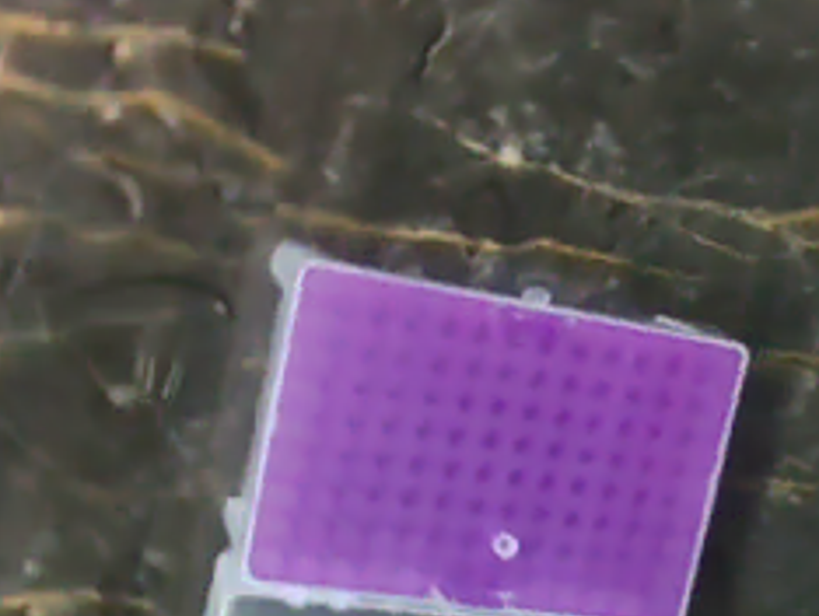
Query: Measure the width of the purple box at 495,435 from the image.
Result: 8.0 cm, roughly.
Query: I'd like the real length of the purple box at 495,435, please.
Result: That's around 12.1 cm.
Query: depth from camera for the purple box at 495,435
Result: Approximately 40.5 cm.
